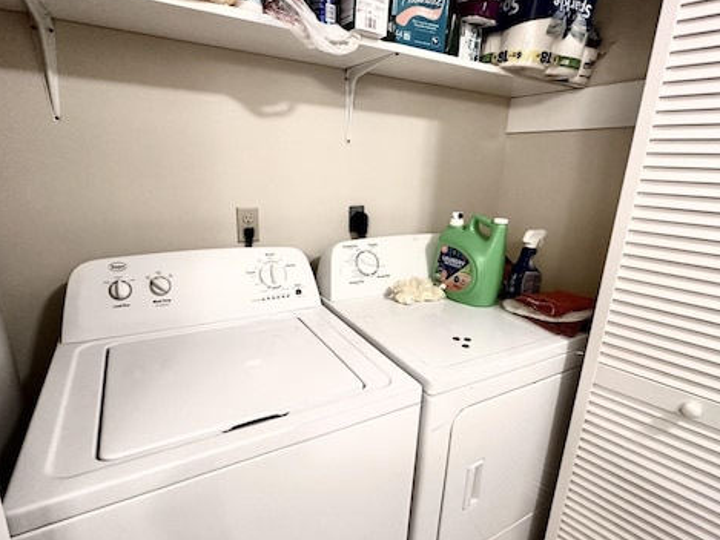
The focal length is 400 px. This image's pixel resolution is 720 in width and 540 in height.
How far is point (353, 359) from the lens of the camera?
3.55ft

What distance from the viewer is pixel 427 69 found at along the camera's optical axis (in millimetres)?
1496

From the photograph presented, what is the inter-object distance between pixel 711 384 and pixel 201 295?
55.0 inches

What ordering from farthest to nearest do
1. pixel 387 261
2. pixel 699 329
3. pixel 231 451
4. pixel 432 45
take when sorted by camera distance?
pixel 387 261 > pixel 432 45 > pixel 699 329 > pixel 231 451

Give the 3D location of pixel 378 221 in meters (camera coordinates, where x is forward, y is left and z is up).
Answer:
(1.77, -0.08, 0.21)

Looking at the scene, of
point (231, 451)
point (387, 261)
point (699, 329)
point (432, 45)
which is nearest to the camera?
point (231, 451)

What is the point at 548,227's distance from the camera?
6.02 feet

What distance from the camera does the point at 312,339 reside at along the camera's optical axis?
1.19 metres

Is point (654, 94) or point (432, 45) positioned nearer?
point (654, 94)

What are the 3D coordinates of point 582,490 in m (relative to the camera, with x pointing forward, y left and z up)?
(1.27, -0.70, -0.70)

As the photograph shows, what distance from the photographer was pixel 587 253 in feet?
5.53

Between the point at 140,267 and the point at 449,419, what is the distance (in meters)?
0.99

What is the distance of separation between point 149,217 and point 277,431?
0.90 metres

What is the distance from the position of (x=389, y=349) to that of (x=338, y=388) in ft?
0.78

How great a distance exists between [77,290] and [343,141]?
3.36 feet

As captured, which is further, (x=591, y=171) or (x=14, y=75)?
(x=591, y=171)

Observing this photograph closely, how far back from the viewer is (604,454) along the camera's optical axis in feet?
3.94

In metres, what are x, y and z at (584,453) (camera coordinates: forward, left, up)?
(1.25, -0.70, -0.57)

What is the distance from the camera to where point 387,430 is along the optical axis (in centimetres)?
94

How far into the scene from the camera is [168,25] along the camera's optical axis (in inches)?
44.5

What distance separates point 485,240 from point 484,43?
72cm

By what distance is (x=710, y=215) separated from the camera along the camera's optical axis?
3.10 feet

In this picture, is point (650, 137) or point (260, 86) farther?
point (260, 86)
